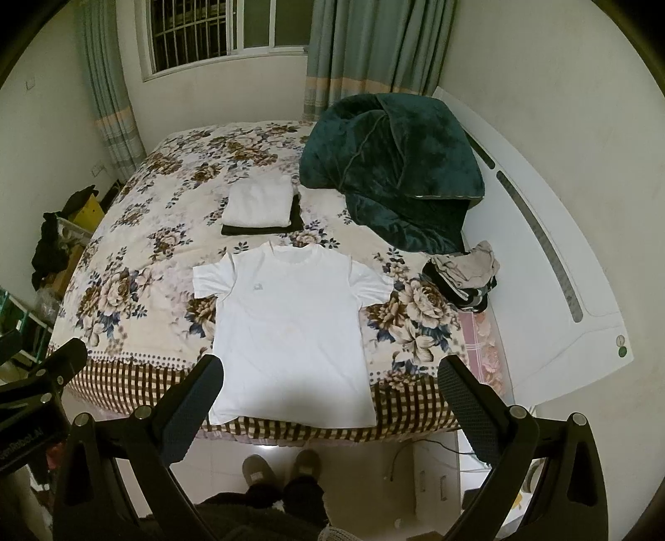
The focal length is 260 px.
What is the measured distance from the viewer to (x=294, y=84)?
141.4 centimetres

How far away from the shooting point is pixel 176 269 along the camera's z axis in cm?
79.5

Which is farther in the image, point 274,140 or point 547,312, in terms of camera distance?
point 274,140

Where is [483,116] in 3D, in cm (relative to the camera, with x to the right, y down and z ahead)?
(76.4, -83.3, 90.2)

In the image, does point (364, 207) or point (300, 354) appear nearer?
point (300, 354)

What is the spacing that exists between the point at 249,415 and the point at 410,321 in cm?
56.0

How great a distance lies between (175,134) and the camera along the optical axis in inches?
54.40

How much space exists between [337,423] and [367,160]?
99.4cm

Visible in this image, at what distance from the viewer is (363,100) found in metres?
1.091

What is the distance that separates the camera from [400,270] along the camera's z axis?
2.934 feet

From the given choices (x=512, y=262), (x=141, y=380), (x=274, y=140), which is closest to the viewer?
(x=141, y=380)

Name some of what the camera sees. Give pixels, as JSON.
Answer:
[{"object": "white headboard", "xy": [552, 258]}]

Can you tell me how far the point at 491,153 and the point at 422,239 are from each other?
569 mm

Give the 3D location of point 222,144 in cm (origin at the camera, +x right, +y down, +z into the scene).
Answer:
(-66.6, -84.5, 128.8)

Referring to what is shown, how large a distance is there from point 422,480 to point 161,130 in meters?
2.951

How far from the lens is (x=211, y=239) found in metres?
0.883

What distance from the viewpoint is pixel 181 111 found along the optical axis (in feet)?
4.774

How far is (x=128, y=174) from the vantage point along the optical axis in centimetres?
166.2
